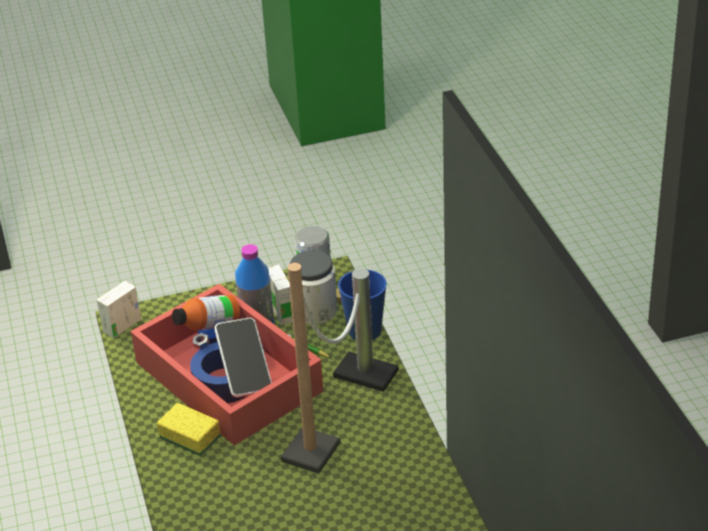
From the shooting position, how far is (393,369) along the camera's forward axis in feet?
8.701

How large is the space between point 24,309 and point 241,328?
4.917 ft

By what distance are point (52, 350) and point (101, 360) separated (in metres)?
0.141

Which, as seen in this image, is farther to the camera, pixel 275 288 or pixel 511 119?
pixel 511 119

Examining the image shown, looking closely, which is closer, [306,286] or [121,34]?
[306,286]

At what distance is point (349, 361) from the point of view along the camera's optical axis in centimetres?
267.5

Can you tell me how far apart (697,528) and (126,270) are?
7.665ft

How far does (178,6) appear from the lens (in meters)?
5.335

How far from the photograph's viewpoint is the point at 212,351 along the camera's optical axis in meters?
2.662

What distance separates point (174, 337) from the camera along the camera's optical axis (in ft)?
9.004

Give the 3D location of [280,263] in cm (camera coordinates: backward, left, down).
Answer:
(-408.8, 20.2, -0.6)

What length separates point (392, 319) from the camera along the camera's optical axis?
3873 mm

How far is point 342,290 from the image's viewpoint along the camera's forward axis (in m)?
2.713

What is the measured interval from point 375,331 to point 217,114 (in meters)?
2.143

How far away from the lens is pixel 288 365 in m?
2.674

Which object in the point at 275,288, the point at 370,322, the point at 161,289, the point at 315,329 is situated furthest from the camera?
the point at 161,289

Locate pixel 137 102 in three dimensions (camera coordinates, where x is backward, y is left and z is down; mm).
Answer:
(-4814, 705, -532)
